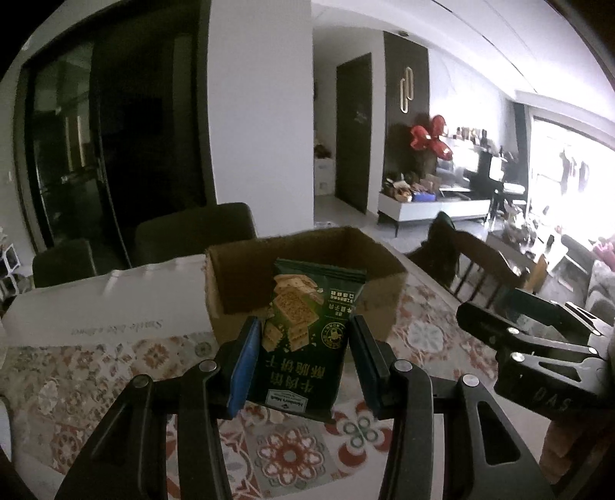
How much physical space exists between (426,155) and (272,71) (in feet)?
6.61

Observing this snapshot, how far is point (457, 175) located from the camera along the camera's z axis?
2.63 meters

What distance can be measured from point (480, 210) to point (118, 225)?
161.33 inches

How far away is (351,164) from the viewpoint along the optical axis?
2.98m

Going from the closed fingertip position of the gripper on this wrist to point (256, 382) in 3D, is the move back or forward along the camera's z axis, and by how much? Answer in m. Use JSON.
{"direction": "back", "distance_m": 0.028}

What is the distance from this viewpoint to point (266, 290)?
14.92 inches

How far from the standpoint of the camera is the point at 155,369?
0.974 feet

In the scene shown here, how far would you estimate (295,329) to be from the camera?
0.12 metres

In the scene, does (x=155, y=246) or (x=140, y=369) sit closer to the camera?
(x=140, y=369)

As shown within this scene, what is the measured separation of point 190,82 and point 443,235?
144.0 centimetres

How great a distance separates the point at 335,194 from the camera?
3.58 m

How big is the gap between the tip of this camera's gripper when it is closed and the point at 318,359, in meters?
0.03

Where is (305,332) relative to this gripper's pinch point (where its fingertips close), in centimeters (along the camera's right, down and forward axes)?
(0.1, 0.1, -1.6)

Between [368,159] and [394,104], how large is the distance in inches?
30.56

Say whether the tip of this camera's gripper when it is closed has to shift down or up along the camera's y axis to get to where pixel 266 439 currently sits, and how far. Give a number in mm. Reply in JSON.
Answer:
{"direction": "down", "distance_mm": 180}

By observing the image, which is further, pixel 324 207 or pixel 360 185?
pixel 324 207

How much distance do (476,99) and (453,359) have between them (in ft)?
12.65

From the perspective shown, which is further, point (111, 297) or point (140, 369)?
point (111, 297)

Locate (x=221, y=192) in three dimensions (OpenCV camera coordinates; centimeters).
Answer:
(-47.3, -39.1, 125.2)

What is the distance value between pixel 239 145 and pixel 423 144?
2.04m

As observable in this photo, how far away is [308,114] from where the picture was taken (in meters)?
1.18

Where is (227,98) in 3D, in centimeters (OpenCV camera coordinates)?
(-40.8, -86.6, 98.9)

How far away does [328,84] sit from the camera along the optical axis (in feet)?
9.53

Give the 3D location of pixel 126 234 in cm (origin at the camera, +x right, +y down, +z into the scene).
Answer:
(-119.7, -18.2, 125.4)

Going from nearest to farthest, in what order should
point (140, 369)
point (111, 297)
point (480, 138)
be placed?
1. point (140, 369)
2. point (111, 297)
3. point (480, 138)

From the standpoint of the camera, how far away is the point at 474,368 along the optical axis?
28.4cm

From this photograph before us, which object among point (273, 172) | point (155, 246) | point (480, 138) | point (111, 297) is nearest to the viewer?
point (111, 297)
